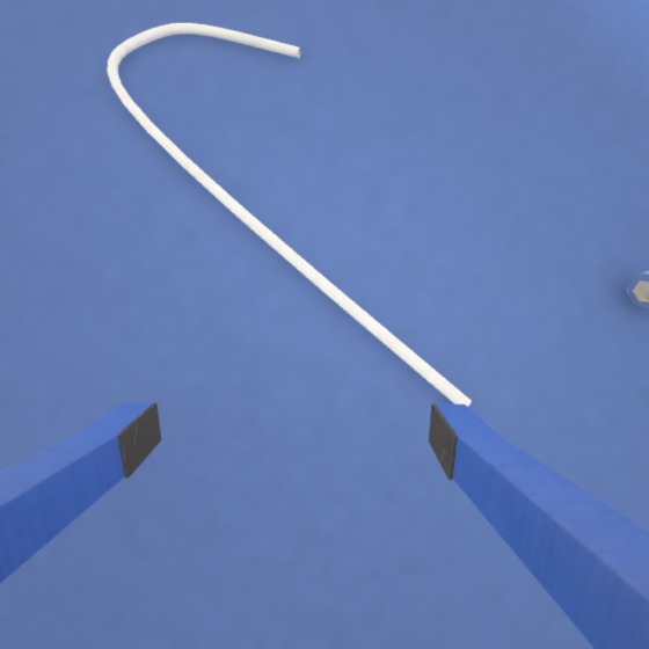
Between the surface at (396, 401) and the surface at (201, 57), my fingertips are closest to the surface at (396, 401).
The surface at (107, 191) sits 16.8 cm from the gripper's fingertips.
